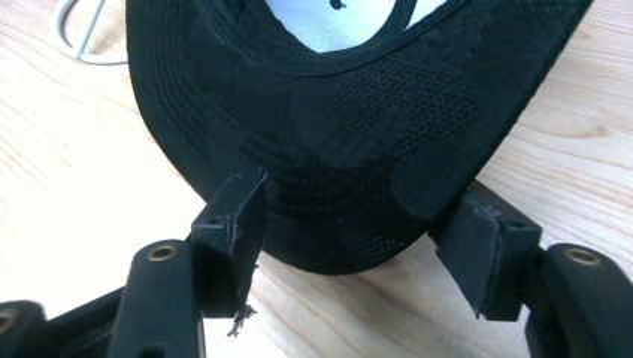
depth at the surface at (536, 175) = 13.9 cm
the surface at (429, 285) depth (from camera) = 12.5 cm
lens-to-surface at (406, 276) distance = 12.7 cm
depth to the surface at (608, 115) = 14.8 cm
viewer distance to the surface at (588, 48) = 16.7 cm
the surface at (488, 111) camera distance = 7.6 cm
camera range to the surface at (420, 313) = 12.0 cm
distance the surface at (420, 313) to the surface at (608, 115) = 12.7 cm
